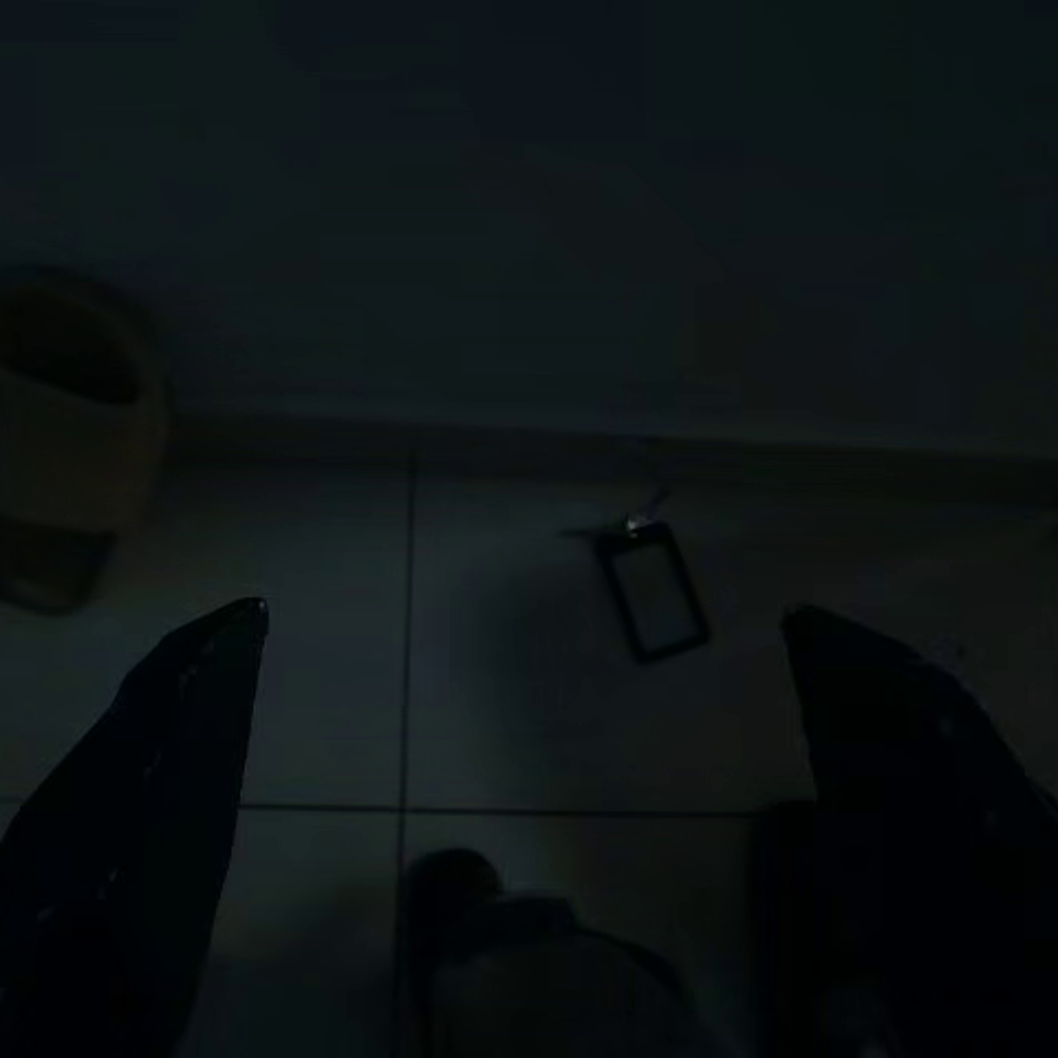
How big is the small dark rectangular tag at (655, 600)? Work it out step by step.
Physical size ≈ 11.0 cm
Edges: (626, 523), (676, 653)
Apparent size = √((676 − 626)² + (653 − 523)²) = 139 px
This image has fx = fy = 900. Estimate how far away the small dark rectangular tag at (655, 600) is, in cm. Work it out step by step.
Distance from the camera = focal length × physical size / apparent size = 900 × 11.0 / 139 = 71.2 cm
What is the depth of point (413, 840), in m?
0.641
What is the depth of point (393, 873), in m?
0.633
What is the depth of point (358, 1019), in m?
0.603
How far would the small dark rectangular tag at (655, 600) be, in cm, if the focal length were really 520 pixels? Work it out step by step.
Distance from the camera = focal length × physical size / apparent size = 520 × 11.0 / 139 = 41.2 cm
